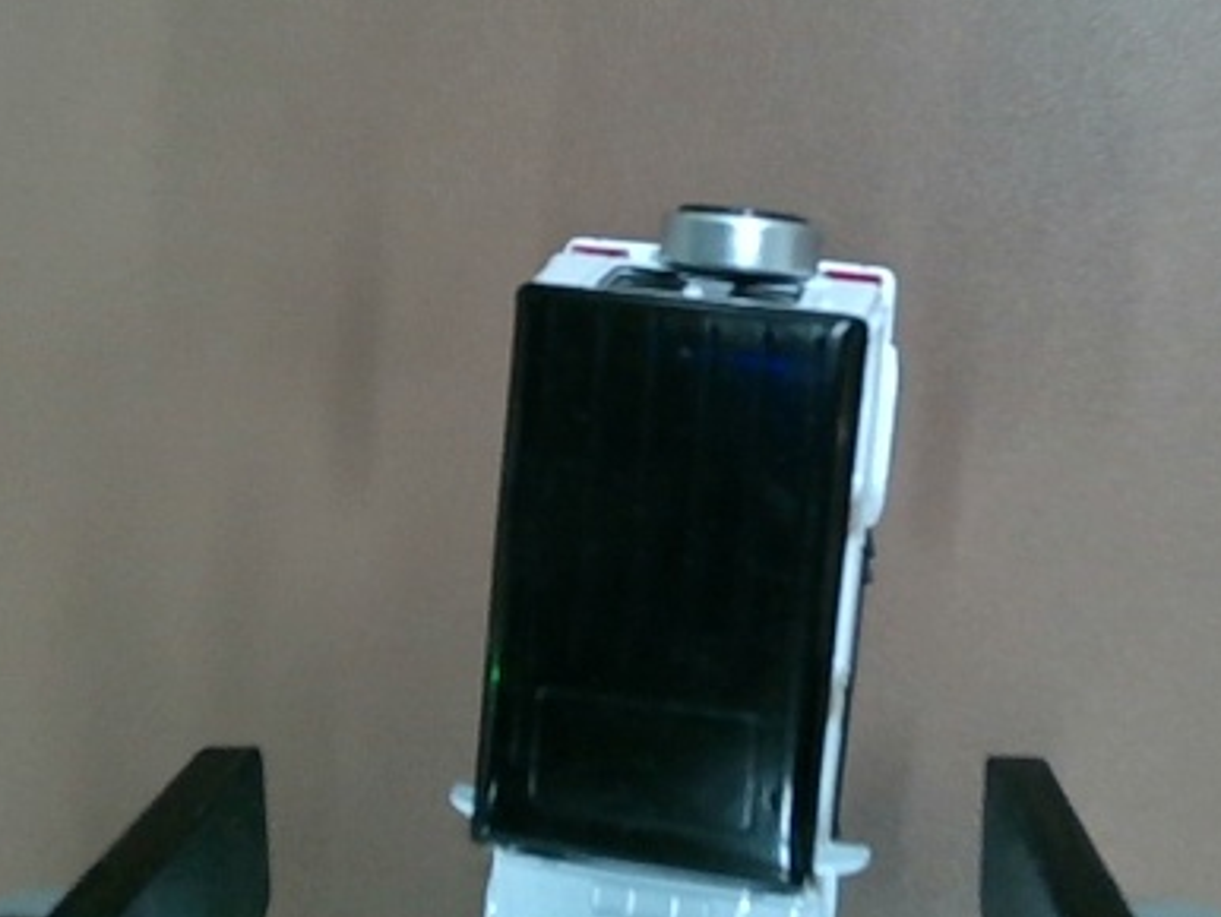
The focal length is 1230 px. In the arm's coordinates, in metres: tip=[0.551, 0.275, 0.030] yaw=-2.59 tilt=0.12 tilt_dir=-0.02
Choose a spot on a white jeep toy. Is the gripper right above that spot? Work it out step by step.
White jeep toy: pixel (669, 649)
Where the gripper would land: (635, 782)
Offset right in the picture ≈ 0.008 m
Offset up in the picture ≈ 0.027 m
Picture right, in the arm's axes = (cos(yaw), sin(yaw)) = (cos(-2.59), sin(-2.59)) = (-0.852, -0.524)
Picture up, in the arm's axes = (-sin(yaw), cos(yaw)) = (0.524, -0.852)
Move = offset right × picture right + offset up × picture up = 0.008 × (-0.852, -0.524) + 0.027 × (0.524, -0.852) = (0.007, -0.027) m
New position = tip + move = (0.551, 0.275) + (0.007, -0.027) = (0.558, 0.248) m
Length of the move = √(0.007² + (-0.027)²) = 0.028 m
Lined up (within 0.02 m)? 0.028 ≥ 0.02, so no
